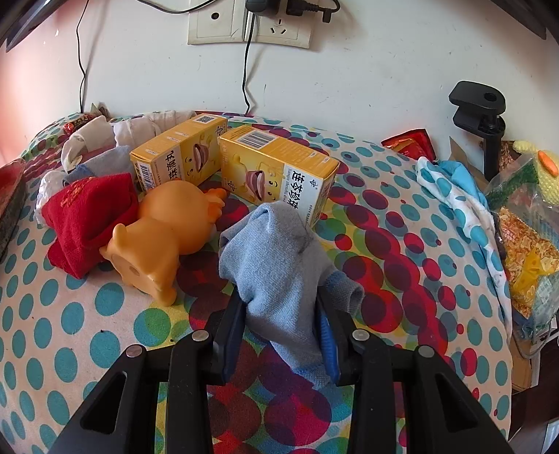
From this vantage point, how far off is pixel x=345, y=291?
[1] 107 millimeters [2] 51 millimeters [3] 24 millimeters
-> 1
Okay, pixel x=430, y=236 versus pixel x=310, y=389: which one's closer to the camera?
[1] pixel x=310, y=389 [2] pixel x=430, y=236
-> 1
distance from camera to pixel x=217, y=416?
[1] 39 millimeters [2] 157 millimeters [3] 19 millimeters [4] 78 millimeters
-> 4
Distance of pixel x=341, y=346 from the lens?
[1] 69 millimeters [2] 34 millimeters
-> 1
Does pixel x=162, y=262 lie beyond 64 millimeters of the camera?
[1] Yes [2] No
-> 1
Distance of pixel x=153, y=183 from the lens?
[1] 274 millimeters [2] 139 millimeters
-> 2
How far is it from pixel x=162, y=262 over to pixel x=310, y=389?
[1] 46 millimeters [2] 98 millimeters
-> 2
